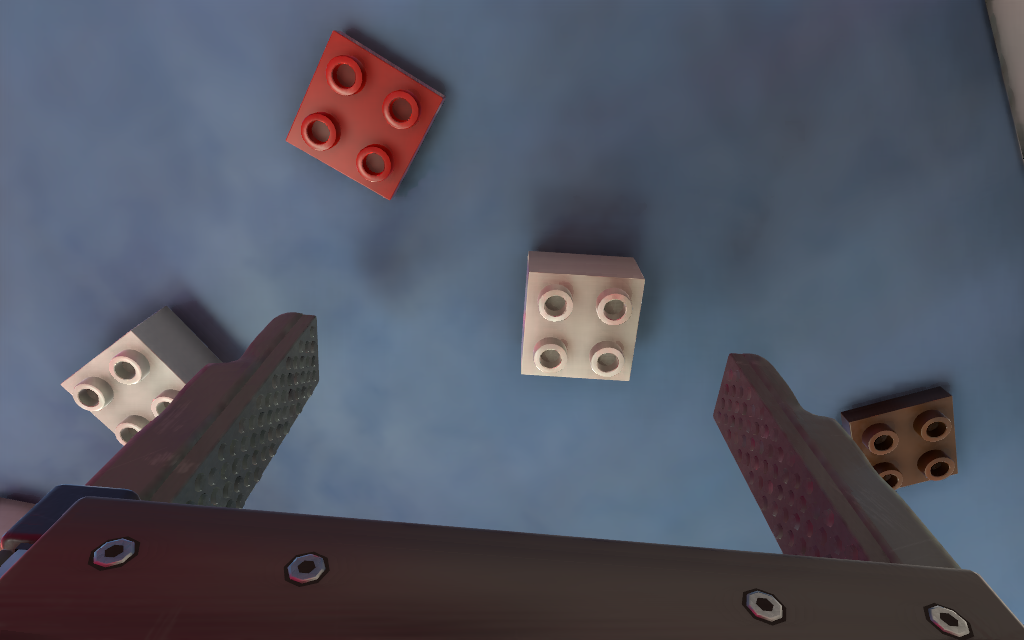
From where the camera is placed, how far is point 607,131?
0.557 ft

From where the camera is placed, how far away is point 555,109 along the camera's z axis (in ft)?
0.550

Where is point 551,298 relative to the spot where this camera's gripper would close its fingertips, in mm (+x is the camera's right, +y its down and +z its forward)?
(8, -18, 5)

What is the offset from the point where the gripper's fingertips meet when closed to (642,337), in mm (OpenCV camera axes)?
(39, -7, 31)

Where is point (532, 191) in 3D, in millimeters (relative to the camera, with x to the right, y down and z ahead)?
(6, -37, 177)

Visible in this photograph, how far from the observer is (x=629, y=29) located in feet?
0.523

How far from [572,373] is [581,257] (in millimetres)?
34

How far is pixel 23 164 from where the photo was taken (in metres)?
0.177

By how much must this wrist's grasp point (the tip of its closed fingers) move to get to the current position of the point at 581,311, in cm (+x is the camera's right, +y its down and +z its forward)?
(1.7, -1.5, 0.7)

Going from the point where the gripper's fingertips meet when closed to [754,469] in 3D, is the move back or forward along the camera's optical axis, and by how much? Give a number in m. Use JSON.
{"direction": "back", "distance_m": 0.025}

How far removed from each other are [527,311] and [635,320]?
3.0cm

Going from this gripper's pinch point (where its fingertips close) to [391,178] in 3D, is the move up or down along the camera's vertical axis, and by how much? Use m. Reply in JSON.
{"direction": "up", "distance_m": 0.051}

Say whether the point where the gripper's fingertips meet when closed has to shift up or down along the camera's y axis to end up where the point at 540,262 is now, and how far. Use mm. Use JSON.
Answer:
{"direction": "up", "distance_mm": 29}

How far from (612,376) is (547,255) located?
0.040m

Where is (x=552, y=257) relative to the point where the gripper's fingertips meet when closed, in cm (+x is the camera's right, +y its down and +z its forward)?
(0.9, -3.1, 1.6)

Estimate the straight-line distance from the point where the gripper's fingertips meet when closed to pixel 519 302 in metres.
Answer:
0.032

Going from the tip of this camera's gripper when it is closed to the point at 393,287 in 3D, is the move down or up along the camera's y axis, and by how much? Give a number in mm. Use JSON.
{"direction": "up", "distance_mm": 22}

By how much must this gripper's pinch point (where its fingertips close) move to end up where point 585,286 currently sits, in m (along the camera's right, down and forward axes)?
(0.018, -0.022, 0.004)

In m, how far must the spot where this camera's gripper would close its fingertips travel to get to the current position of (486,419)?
0.050

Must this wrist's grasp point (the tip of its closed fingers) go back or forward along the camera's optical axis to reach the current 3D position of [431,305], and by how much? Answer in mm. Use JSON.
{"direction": "forward", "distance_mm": 28}
